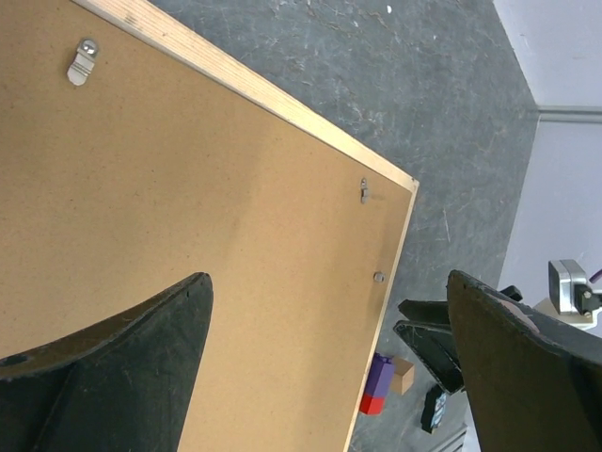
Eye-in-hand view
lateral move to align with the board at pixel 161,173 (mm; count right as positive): -95
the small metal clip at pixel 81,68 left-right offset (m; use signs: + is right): -0.11
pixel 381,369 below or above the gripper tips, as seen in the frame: below
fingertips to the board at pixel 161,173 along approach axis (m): 0.09
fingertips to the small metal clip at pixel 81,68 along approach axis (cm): 10
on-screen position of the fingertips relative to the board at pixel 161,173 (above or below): below
